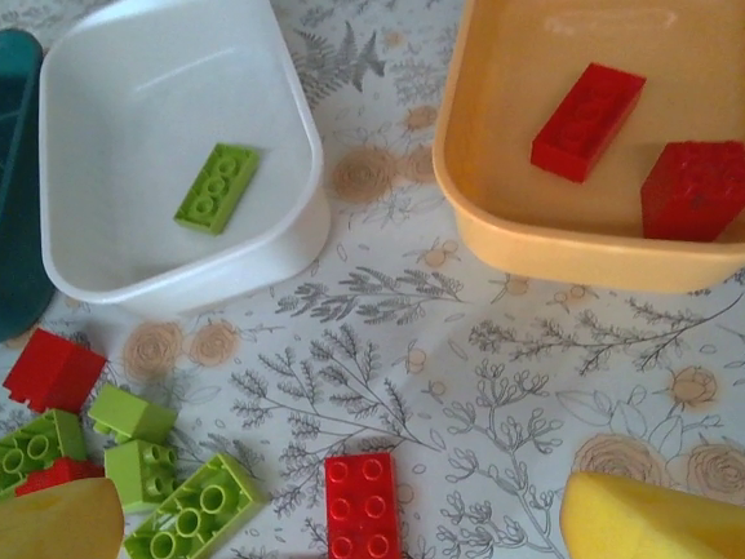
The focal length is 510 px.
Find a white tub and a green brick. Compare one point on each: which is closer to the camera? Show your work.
White tub: at (155, 80), depth ≈ 39.9 cm
Green brick: at (218, 500), depth ≈ 25.1 cm
Compare the depths: 25.1 < 39.9
Closer: green brick
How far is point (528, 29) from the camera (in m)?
0.335
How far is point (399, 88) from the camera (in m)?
0.348
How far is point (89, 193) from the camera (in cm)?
33.4
